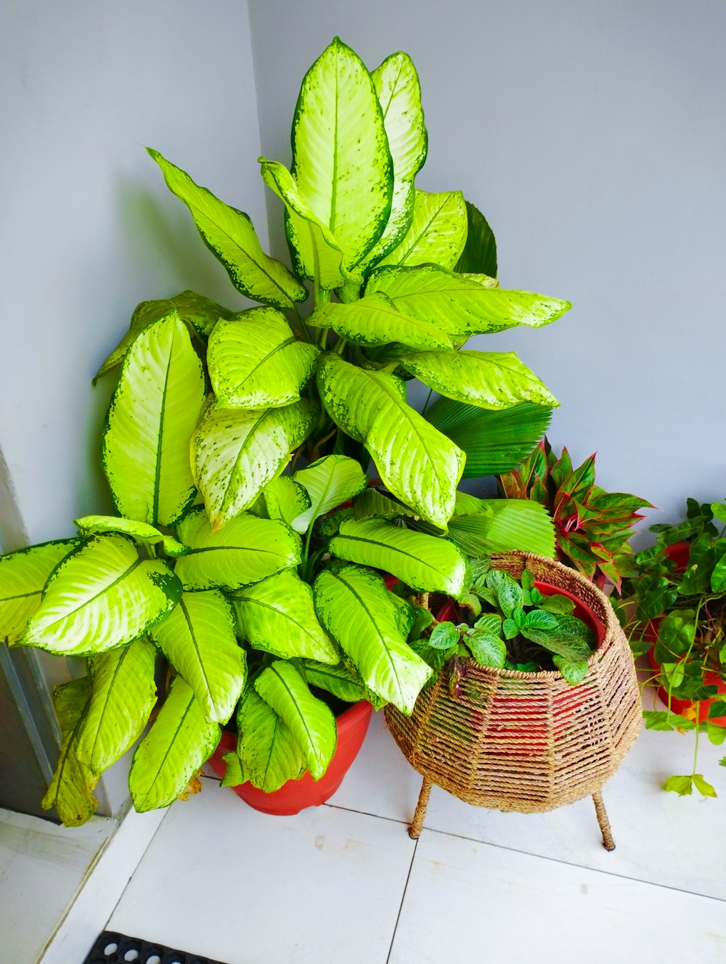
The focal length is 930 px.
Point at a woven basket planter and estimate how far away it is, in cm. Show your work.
Location: (528, 717)
Edges: (414, 822), (629, 654)
Span in the image = √((629 - 414)² + (822 - 654)²) = 273 px
Physical span ≈ 34.8 cm
Depth = focal length × physical span / span in the image = 930 × 34.8 / 273 = 118.5 cm
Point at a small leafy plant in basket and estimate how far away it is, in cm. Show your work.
Location: (510, 628)
Edges: (429, 626), (595, 636)
Span in the image = √((595 - 429)² + (636 - 626)²) = 166 px
Physical span ≈ 22.2 cm
Depth = focal length × physical span / span in the image = 930 × 22.2 / 166 = 124.4 cm
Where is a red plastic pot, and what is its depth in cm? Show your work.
Location: (306, 784)
Edges: (242, 797), (367, 729)
Span in the image = √((367 - 242)² + (797 - 729)²) = 142 px
Physical span ≈ 20.2 cm
Depth = focal length × physical span / span in the image = 930 × 20.2 / 142 = 132.3 cm
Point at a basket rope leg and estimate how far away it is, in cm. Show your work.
Location: (604, 822)
Edges: (596, 793), (610, 849)
Span in the image = √((610 - 596)² + (849 - 793)²) = 58 px
Physical span ≈ 8.4 cm
Depth = focal length × physical span / span in the image = 930 × 8.4 / 58 = 134.7 cm
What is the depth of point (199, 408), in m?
1.069
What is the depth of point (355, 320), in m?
1.045
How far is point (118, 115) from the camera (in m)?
1.113
